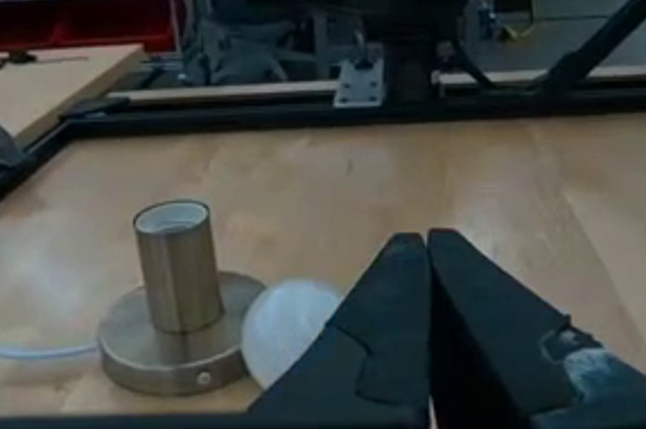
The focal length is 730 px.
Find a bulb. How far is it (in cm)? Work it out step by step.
Position in the image: (292, 310)
Edge pixels: (245, 360), (322, 283)
Apparent size = √((322 - 245)² + (360 - 283)²) = 109 px
Actual size ≈ 5.5 cm
Distance = focal length × actual size / apparent size = 730 × 5.5 / 109 = 36.8 cm
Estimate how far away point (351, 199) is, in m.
0.59
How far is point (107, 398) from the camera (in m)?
0.37
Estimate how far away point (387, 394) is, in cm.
6.1
